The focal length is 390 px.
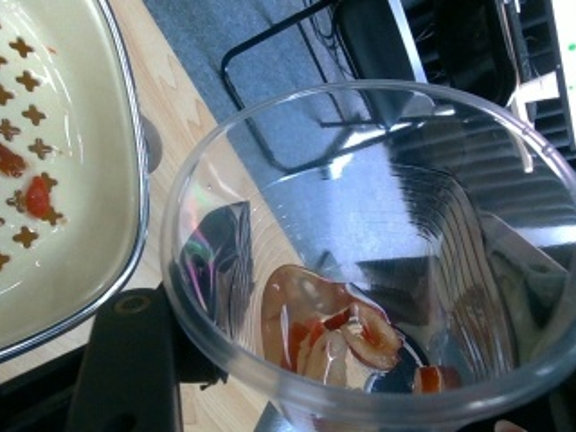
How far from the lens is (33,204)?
143mm

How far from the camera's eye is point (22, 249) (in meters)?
0.140

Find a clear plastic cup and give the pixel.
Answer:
(431, 206)

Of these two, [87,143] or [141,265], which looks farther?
[141,265]

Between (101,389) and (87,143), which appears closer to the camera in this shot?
(101,389)

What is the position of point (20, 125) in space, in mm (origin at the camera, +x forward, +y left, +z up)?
(143, 95, 32)

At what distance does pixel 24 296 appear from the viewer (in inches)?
5.31

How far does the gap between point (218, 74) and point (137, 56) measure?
37.78 inches

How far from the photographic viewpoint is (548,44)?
1283 mm

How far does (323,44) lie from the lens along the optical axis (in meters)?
1.708

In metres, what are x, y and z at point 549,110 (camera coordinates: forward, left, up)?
(1.464, -1.021, 0.410)

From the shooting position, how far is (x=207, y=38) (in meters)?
1.191

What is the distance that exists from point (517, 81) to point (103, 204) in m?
0.998

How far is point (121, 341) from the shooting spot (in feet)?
0.206

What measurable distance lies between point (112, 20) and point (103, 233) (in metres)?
0.079

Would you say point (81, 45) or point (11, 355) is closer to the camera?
point (11, 355)

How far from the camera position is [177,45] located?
43.17 inches

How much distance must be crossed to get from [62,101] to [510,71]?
38.41 inches
